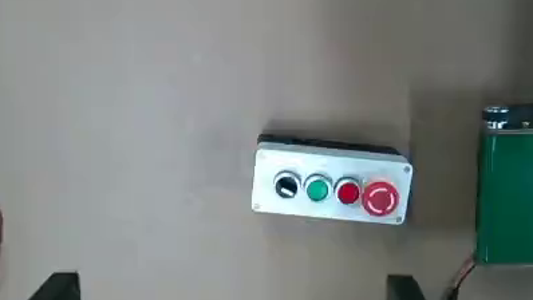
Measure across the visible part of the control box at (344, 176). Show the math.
Real span ≈ 17.2 cm
Opposite edges: (253, 168), (412, 183)
Span in the image = sqrt((412 - 253)^2 + (183 - 168)^2) = 160 px
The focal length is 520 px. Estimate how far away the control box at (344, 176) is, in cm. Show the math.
Distance from the camera = focal length * real span / span in the image = 520 * 17.2 / 160 = 55.9 cm
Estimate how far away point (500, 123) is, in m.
0.557
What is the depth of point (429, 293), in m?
0.664
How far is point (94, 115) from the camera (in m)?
0.616
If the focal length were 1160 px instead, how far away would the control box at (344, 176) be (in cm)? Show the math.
Distance from the camera = focal length * real span / span in the image = 1160 * 17.2 / 160 = 124.7 cm
